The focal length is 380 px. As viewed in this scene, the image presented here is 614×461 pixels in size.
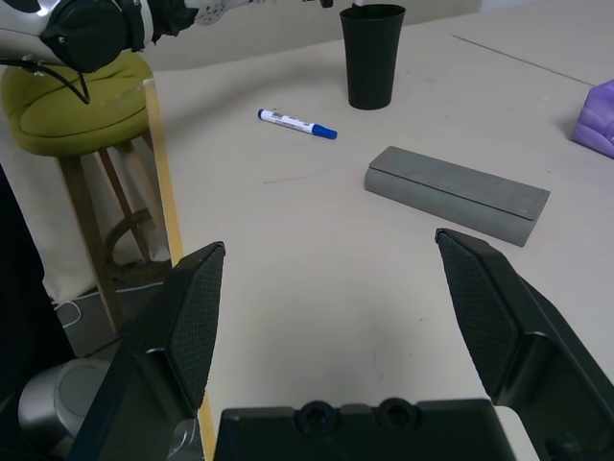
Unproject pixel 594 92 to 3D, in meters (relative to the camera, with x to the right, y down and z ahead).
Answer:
(0.304, -0.143, 0.388)

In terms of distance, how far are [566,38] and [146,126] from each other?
84.9cm

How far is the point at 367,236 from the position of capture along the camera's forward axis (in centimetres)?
34.1

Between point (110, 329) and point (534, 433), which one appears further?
point (110, 329)

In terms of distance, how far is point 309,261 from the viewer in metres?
0.324

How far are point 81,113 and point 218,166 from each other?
1.681 ft

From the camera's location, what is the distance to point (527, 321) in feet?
0.262

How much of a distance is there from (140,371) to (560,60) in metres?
0.765

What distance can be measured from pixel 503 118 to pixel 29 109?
94.0 centimetres

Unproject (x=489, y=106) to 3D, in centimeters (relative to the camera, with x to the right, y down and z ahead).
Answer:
(25.7, -16.9, 51.2)

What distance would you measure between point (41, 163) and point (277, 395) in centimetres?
113.6

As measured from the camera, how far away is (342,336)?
0.873ft

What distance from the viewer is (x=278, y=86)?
629mm

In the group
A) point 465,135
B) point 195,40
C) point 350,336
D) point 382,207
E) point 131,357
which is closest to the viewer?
point 131,357

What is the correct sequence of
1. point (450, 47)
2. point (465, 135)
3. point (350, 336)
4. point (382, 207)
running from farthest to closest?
point (450, 47)
point (465, 135)
point (382, 207)
point (350, 336)

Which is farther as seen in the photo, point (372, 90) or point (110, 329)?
point (110, 329)

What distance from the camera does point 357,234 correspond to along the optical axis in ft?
1.129

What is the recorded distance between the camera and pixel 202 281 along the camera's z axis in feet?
0.352

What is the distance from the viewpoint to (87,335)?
1.203 metres

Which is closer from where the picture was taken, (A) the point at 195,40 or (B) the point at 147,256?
(A) the point at 195,40

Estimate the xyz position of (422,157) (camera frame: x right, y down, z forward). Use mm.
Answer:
(121, -72, 379)

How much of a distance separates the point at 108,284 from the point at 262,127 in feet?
2.859

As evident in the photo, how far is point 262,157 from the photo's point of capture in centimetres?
46.1
